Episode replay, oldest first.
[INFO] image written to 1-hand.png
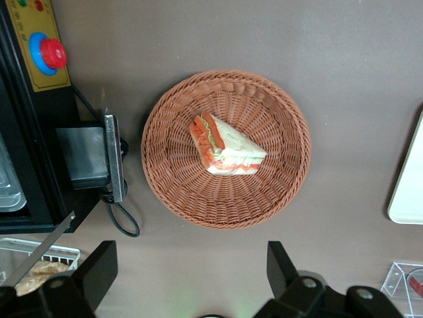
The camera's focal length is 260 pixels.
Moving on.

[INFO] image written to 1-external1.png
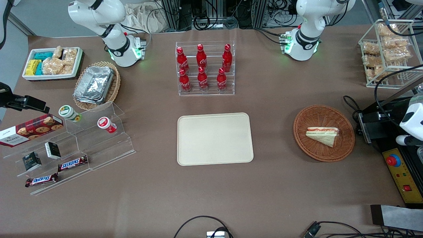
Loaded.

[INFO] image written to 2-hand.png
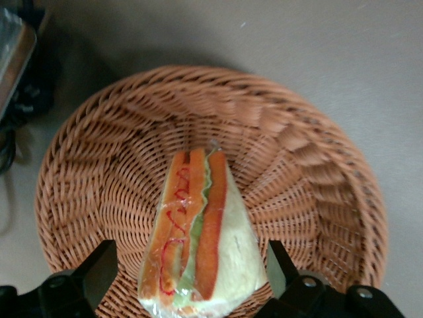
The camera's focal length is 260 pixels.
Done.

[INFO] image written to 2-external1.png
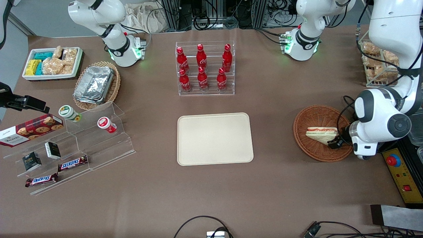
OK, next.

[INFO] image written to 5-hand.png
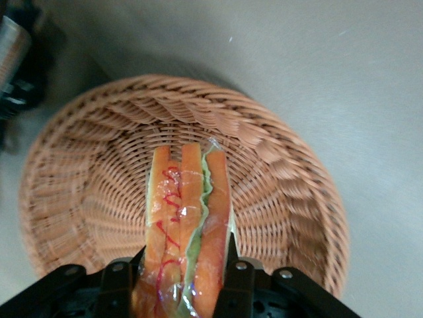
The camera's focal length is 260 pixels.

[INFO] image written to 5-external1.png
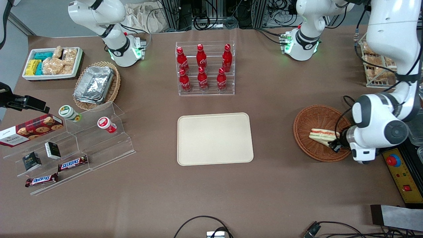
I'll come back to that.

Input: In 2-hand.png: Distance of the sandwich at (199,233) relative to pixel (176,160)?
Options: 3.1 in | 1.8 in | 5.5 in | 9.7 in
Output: 3.1 in
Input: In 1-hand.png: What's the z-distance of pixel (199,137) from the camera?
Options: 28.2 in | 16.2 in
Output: 16.2 in
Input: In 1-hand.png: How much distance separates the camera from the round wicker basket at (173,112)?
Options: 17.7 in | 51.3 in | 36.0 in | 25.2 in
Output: 17.7 in
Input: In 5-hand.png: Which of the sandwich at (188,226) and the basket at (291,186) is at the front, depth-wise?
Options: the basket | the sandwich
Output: the sandwich
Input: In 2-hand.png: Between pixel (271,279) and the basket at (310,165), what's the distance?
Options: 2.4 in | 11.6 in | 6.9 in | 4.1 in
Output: 4.1 in
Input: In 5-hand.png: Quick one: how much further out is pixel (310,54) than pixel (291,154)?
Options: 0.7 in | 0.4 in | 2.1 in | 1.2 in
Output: 1.2 in
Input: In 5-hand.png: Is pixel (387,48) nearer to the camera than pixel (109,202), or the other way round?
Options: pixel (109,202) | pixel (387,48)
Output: pixel (387,48)
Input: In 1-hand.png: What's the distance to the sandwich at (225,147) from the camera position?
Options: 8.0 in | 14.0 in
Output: 14.0 in
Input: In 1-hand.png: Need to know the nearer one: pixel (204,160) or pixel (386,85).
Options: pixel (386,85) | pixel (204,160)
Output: pixel (204,160)
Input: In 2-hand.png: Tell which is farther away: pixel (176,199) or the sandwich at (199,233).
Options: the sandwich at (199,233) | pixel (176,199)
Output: pixel (176,199)
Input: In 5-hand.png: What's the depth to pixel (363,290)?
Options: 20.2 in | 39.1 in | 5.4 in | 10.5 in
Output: 10.5 in
